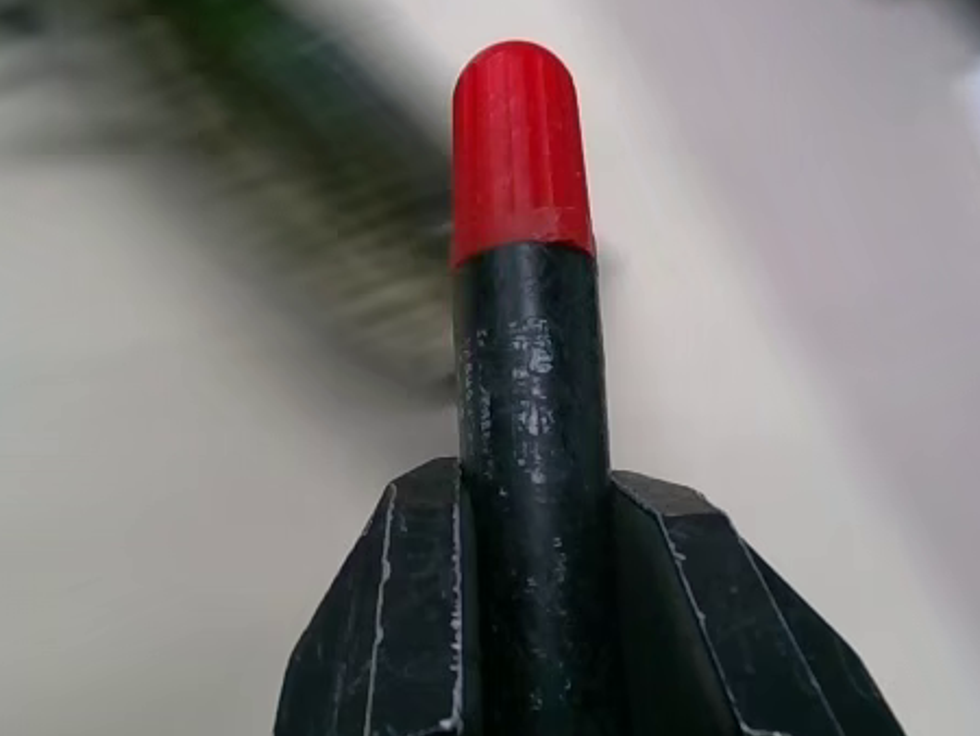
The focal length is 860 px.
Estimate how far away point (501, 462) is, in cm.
8.9
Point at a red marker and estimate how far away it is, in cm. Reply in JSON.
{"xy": [521, 149], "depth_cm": 10.3}
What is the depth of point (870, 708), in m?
0.061
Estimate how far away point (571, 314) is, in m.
0.097
